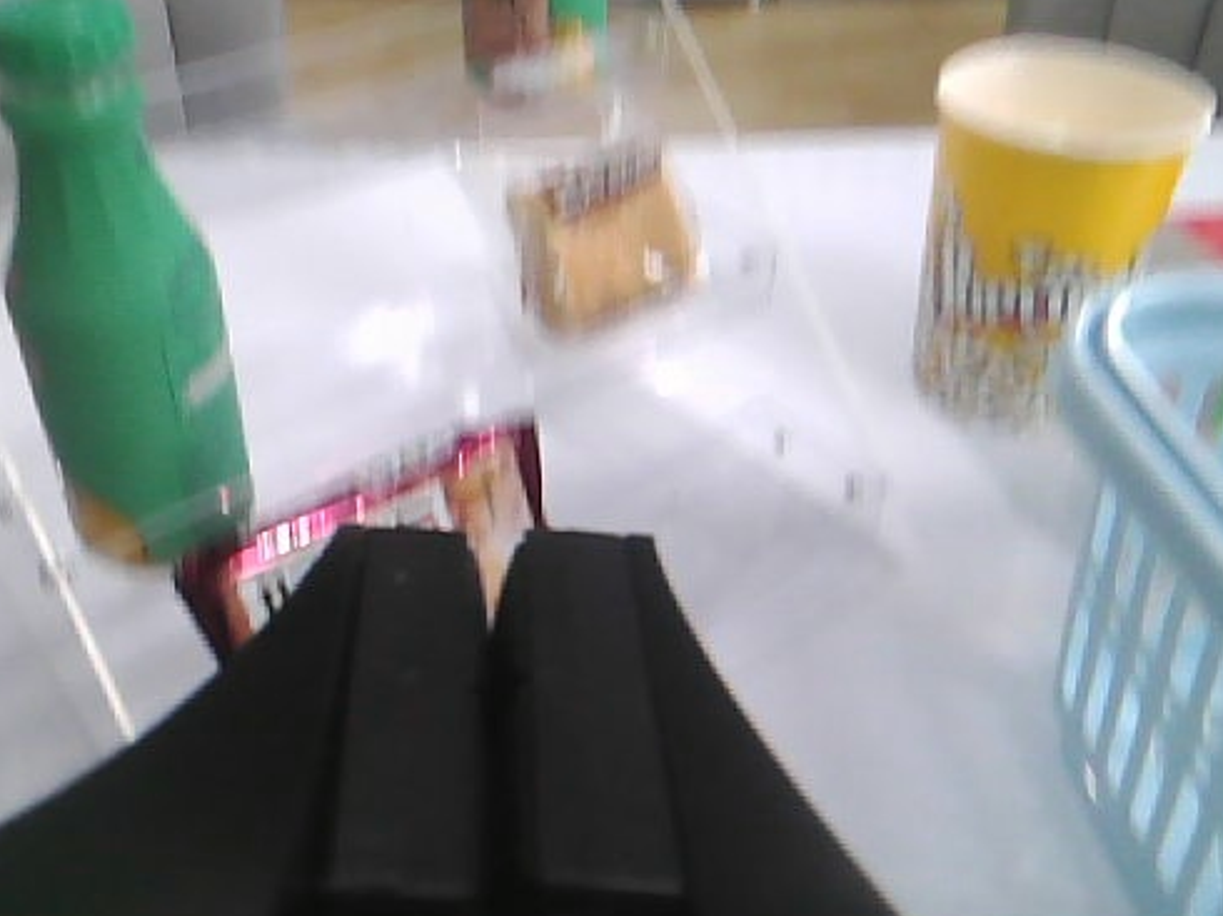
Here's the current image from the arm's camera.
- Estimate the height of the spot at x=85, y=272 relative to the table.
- 22.5 cm
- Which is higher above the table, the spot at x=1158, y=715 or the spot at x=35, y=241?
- the spot at x=35, y=241
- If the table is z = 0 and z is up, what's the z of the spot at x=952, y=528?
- 0.0 cm
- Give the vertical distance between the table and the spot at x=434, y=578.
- 34.0 cm
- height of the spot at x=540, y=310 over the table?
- 12.7 cm
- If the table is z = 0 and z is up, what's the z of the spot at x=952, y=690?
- 0.0 cm
